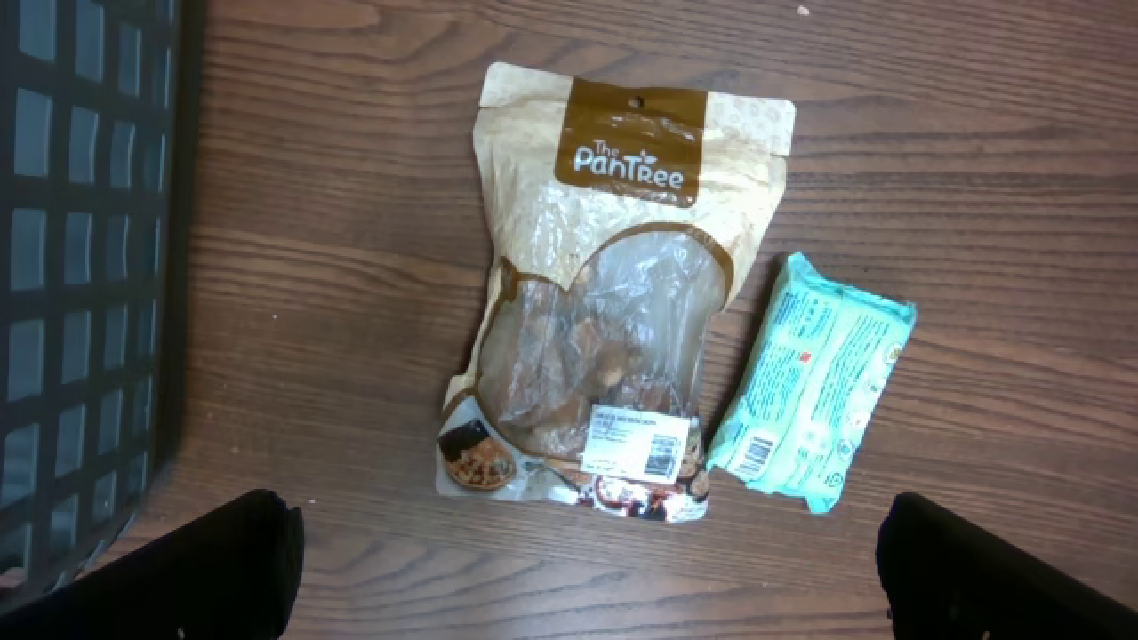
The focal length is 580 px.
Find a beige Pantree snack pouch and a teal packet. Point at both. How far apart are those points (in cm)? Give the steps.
Beige Pantree snack pouch: at (633, 175), depth ≈ 28.0 cm
Teal packet: at (836, 329), depth ≈ 29.2 cm
Offset across the image ≈ 12.9 cm
Depth offset = 29.2 − 28.0 = 1.2 cm
Distance = √(offset across the image² + depth offset²) = √(12.9² + 1.2²) = 13.0 cm
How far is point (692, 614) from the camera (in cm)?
34.1
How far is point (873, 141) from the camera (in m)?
0.311
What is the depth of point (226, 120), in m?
0.299
